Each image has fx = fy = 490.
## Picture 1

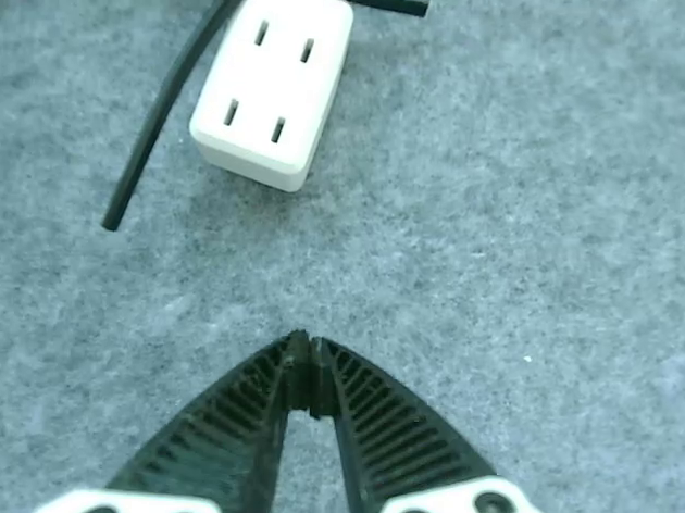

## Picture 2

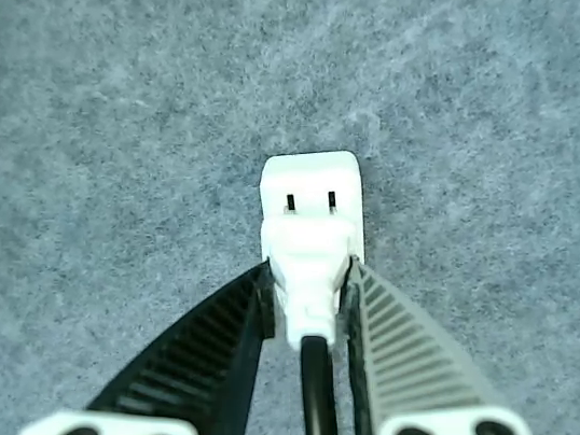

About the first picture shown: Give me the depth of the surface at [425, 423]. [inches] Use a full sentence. The photo places the surface at [425, 423] at a depth of 3.7 inches.
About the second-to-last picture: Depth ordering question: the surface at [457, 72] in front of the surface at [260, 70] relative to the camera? nope
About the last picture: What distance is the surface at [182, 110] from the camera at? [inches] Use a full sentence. The scene depth at the surface at [182, 110] is 6.1 inches.
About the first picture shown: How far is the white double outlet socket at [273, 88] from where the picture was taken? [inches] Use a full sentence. The camera is separated from the white double outlet socket at [273, 88] by 4.9 inches.
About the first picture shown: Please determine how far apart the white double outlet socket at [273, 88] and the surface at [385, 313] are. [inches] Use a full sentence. The distance of the white double outlet socket at [273, 88] from the surface at [385, 313] is about 2.7 inches.
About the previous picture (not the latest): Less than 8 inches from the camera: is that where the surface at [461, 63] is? yep
